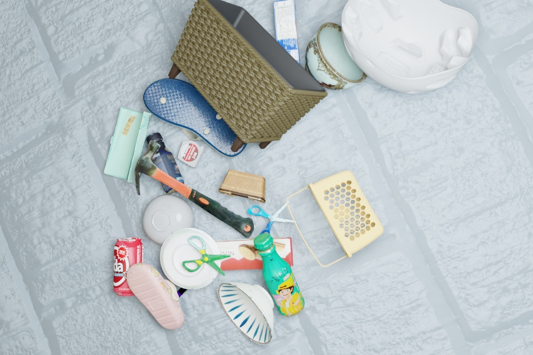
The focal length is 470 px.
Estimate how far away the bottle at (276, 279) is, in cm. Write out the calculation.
Endpoints: (261, 233), (293, 314)
Real span ≈ 20.3 cm
Span in the image = sqrt((293 - 261)^2 + (314 - 233)^2) = 87 px
Distance from the camera = focal length * real span / span in the image = 470 * 20.3 / 87 = 109.7 cm
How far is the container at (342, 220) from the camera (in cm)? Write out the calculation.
Endpoints: (309, 183), (351, 256)
Real span ≈ 19.4 cm
Span in the image = sqrt((351 - 309)^2 + (256 - 183)^2) = 84 px
Distance from the camera = focal length * real span / span in the image = 470 * 19.4 / 84 = 108.5 cm
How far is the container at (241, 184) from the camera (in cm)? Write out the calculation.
Endpoints: (218, 189), (265, 200)
Real span ≈ 11.9 cm
Span in the image = sqrt((265 - 218)^2 + (200 - 189)^2) = 48 px
Distance from the camera = focal length * real span / span in the image = 470 * 11.9 / 48 = 116.5 cm
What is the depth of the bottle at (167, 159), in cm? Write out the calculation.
Endpoints: (152, 133), (174, 192)
Real span ≈ 16.3 cm
Span in the image = sqrt((174 - 152)^2 + (192 - 133)^2) = 63 px
Distance from the camera = focal length * real span / span in the image = 470 * 16.3 / 63 = 121.6 cm
